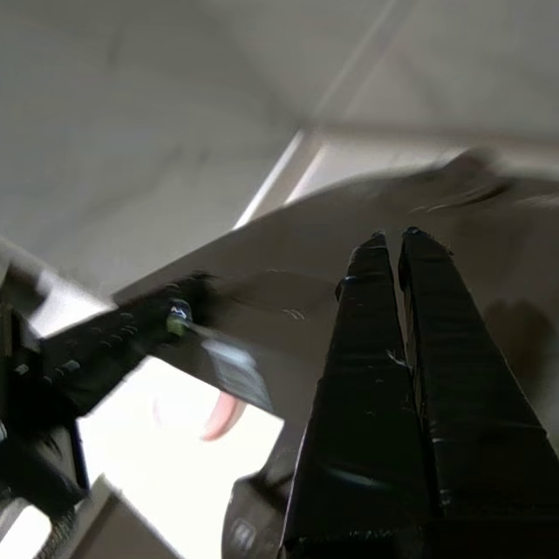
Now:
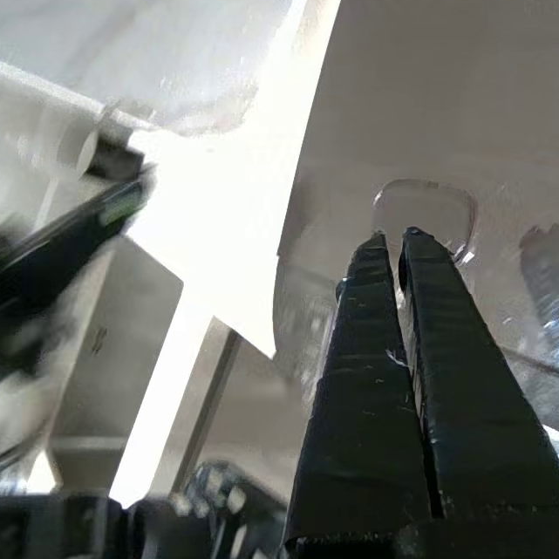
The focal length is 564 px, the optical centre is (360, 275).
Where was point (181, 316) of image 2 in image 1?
hidden
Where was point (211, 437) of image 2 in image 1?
out of view
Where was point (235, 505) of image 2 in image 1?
out of view
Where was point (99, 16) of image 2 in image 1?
[77, 203]
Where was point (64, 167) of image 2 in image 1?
out of view
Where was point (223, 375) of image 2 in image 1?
[89, 540]
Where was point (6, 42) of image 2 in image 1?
out of view
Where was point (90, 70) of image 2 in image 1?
[54, 245]
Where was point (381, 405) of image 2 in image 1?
on the gripper
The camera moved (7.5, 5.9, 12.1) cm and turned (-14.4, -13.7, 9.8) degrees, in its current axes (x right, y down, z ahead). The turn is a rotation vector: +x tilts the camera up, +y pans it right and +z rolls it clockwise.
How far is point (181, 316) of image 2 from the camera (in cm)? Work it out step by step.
In image 1: hidden, so can't triangulate
Estimated depth ~ 82.2 cm
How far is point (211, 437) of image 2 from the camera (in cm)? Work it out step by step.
In image 1: out of view, so can't triangulate
Estimated depth ~ 86.0 cm
